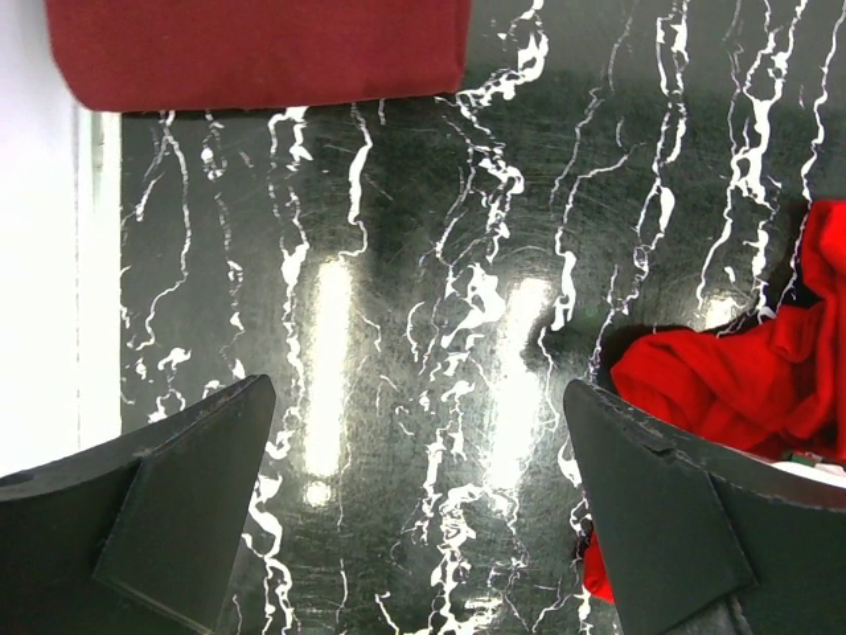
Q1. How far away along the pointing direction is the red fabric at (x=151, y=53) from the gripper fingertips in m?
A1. 0.21m

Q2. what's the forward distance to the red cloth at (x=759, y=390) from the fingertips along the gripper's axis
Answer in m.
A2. 0.10m

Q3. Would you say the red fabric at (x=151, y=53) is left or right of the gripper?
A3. left

